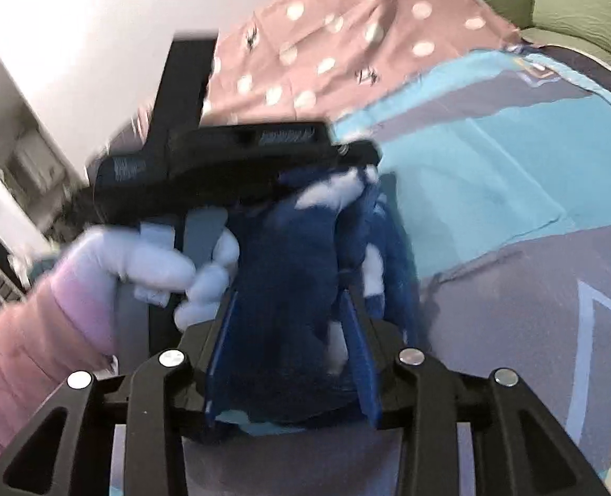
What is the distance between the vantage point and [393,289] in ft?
0.722

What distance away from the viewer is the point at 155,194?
0.137 metres

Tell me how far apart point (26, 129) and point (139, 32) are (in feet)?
9.554

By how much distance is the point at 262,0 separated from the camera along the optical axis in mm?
1030

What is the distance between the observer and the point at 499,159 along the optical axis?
0.290 m

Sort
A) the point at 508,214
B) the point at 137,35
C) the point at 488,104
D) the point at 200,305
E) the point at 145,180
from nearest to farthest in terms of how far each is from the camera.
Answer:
the point at 145,180
the point at 200,305
the point at 508,214
the point at 488,104
the point at 137,35

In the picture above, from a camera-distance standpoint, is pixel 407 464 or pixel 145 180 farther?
pixel 145 180

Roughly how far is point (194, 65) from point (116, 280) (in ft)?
0.423

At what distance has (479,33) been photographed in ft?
2.263

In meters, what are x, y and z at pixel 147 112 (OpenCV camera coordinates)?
(-0.747, -0.627, 1.300)

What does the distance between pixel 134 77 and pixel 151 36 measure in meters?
0.237

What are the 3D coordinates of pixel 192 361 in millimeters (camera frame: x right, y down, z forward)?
(-30, 31, 81)

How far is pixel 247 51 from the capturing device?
3.537ft

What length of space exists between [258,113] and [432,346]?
100.0cm

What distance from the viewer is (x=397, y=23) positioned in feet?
2.744

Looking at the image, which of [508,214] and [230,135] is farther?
[508,214]

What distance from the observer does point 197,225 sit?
0.164 meters

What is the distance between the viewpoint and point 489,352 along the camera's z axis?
0.539ft

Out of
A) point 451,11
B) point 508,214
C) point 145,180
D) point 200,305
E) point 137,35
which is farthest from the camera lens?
point 137,35

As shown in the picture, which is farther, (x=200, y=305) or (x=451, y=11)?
(x=451, y=11)

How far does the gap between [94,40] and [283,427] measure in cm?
188.3

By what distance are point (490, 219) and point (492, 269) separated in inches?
2.16

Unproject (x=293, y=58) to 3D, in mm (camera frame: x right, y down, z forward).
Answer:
(-37, -672, 1014)
